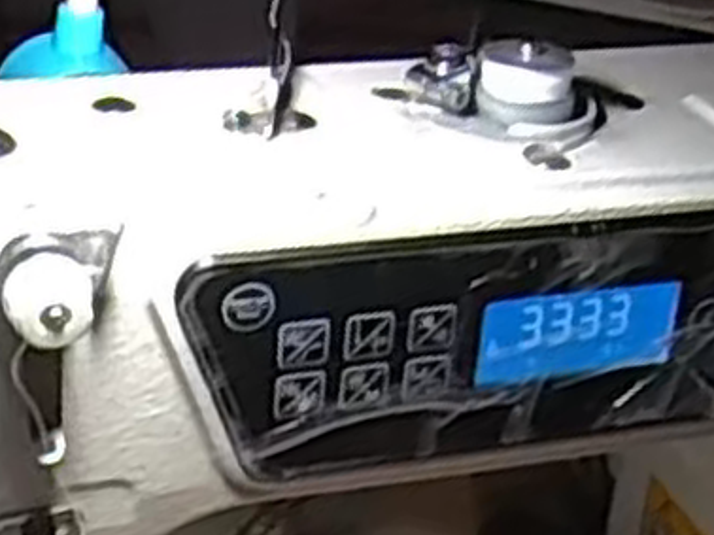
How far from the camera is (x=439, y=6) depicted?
1.21 m

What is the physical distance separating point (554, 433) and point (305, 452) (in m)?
0.07

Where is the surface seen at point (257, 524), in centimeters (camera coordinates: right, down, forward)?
(-3.7, 9.8, 52.9)

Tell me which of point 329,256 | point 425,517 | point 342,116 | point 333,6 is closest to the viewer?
point 329,256

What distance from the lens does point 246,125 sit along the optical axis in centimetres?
32.8

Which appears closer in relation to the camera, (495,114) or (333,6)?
(495,114)

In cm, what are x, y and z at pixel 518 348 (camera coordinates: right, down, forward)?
(4.0, 2.0, 34.0)

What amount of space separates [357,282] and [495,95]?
7.1cm

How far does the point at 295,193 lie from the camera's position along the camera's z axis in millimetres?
308

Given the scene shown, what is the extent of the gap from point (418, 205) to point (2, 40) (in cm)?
205.5

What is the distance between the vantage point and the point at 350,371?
0.32m

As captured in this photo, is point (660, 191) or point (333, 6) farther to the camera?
point (333, 6)

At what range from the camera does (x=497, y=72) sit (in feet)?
1.15

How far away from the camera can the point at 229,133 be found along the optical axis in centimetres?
32.8

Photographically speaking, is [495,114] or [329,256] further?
[495,114]

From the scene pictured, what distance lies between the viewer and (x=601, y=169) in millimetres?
335

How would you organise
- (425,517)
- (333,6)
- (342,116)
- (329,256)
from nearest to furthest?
(329,256), (342,116), (425,517), (333,6)

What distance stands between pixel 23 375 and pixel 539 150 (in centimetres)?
13.5

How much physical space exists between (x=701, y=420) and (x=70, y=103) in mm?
184

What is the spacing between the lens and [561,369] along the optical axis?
34.8 centimetres

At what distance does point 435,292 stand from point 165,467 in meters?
0.07

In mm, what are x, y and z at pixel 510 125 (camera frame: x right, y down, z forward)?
(39, -36, 344)

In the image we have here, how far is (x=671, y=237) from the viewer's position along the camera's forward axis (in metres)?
0.34
